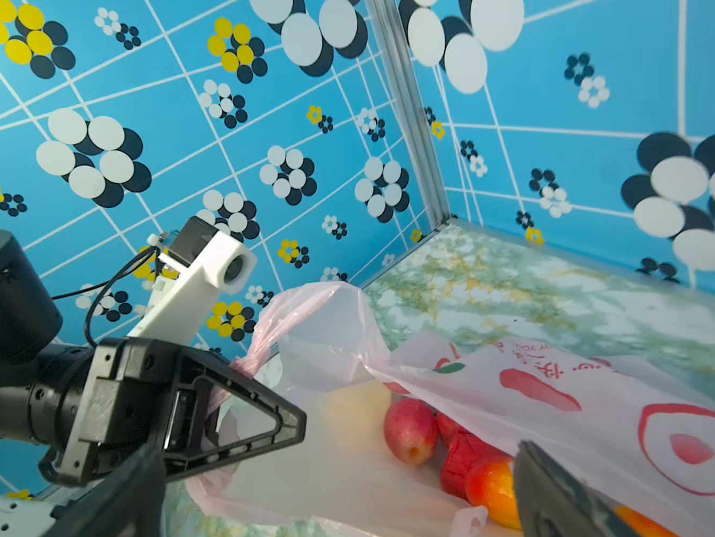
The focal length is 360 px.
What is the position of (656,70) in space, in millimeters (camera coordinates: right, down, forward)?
(335, -210, 415)

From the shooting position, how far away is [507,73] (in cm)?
56.3

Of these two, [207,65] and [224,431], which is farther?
[207,65]

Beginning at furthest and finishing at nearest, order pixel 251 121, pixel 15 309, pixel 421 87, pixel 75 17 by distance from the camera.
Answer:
1. pixel 421 87
2. pixel 251 121
3. pixel 75 17
4. pixel 15 309

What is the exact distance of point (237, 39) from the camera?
576mm

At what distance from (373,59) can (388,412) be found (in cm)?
61.1

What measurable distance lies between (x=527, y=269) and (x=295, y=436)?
1.747 ft

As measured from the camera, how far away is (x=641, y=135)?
46.4cm

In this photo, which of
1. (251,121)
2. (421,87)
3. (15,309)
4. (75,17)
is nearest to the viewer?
(15,309)

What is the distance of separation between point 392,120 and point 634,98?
421 mm

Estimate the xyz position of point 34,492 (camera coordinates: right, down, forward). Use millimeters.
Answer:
(-590, 381, 627)

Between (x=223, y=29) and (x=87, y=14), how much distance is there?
188 mm

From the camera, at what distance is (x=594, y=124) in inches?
19.70

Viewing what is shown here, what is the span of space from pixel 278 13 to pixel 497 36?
359 millimetres

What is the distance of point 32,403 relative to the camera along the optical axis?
0.196m

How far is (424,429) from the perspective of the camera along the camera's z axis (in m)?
0.403

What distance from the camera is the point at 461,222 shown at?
824 mm

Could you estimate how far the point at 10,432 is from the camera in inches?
8.11

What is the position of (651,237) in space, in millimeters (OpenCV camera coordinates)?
(405, -42, 519)

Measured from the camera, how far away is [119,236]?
57.5cm

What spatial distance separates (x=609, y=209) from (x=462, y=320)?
261mm

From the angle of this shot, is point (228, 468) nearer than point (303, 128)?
Yes
